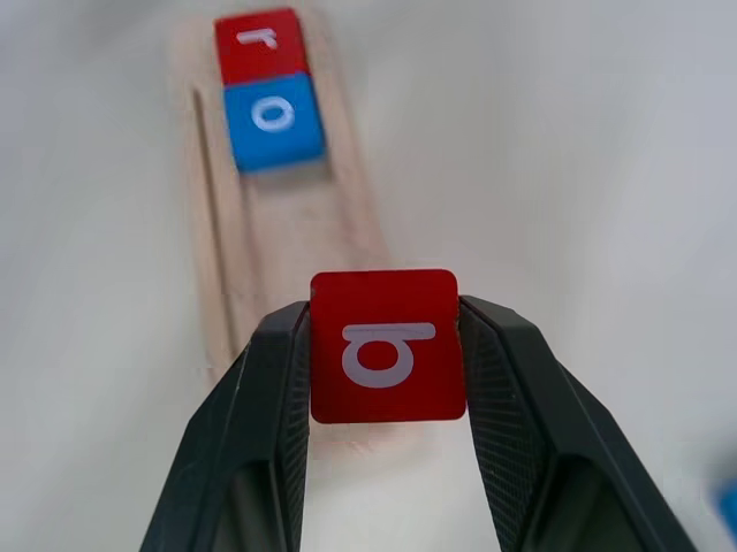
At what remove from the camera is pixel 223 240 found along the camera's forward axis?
0.167 m

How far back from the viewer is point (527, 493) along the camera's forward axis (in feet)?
0.205

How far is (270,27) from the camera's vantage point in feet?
0.569

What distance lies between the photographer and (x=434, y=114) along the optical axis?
0.176 meters

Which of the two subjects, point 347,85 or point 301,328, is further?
point 347,85

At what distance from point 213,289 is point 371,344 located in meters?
0.087

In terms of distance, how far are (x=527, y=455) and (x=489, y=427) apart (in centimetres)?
1.5

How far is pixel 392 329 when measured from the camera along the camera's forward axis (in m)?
0.097

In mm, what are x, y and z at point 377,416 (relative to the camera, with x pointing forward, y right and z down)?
(95, 3, 29)

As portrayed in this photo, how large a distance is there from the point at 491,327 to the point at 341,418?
37 mm

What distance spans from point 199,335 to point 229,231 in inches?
1.53

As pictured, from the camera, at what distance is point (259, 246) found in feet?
0.543

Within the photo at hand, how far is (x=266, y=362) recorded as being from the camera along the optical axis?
7.0 centimetres

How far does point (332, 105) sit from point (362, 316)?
11.1 cm

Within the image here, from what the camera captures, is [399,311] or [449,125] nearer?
[399,311]

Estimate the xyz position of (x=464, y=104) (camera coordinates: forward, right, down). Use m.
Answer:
(0.178, 0.041, -0.068)

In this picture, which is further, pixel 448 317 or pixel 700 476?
pixel 700 476

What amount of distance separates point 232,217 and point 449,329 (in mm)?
103

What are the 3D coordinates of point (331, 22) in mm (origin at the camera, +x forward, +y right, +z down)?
(187, -13, -105)

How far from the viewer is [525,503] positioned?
0.063 meters

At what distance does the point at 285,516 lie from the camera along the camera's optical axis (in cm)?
6.3
